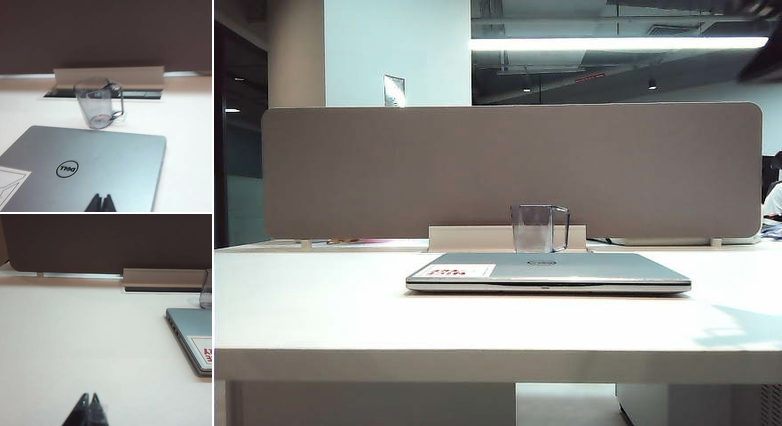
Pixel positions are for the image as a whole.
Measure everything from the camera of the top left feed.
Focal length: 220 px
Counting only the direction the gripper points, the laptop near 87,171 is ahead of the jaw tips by 21.6 cm.
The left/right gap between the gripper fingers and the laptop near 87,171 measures 5.9 cm to the left.
